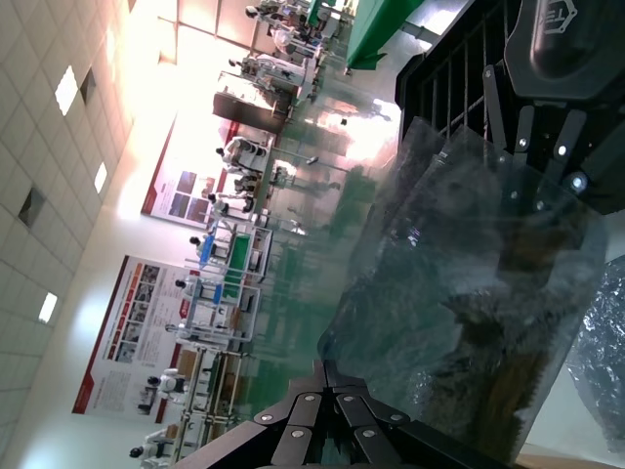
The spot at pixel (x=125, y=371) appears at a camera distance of 6.35 meters.
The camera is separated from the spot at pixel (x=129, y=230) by 7.01 meters.
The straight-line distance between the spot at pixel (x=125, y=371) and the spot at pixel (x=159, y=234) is 2.42 meters.
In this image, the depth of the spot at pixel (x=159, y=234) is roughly 7.12 meters.
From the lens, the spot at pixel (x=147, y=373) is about 6.40 meters away.
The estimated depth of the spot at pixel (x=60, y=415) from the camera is 6.02 meters.
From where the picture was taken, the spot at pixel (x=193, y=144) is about 7.60 meters away.
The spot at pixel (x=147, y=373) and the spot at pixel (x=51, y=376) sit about 1.48 meters from each other.
